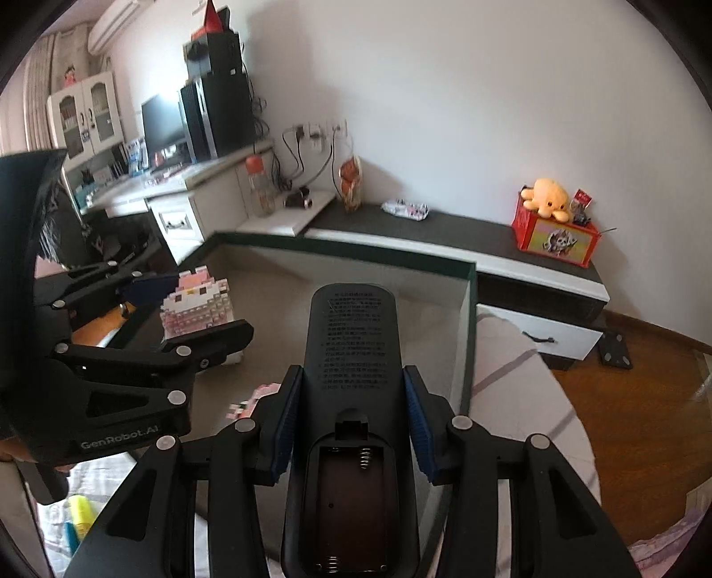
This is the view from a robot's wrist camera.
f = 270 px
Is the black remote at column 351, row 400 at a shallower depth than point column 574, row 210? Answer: yep
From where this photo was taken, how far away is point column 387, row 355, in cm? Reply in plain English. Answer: Measured from the camera, point column 387, row 355 is 11.2 cm away.
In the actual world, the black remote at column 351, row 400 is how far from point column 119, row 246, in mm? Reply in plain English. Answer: Going straight from the black remote at column 351, row 400 to point column 119, row 246 covers 1839 mm.
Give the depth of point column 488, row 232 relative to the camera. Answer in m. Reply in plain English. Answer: The depth of point column 488, row 232 is 0.941 m.
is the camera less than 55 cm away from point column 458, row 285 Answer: yep
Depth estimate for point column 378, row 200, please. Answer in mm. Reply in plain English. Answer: In camera coordinates, point column 378, row 200 has a depth of 1143 mm.
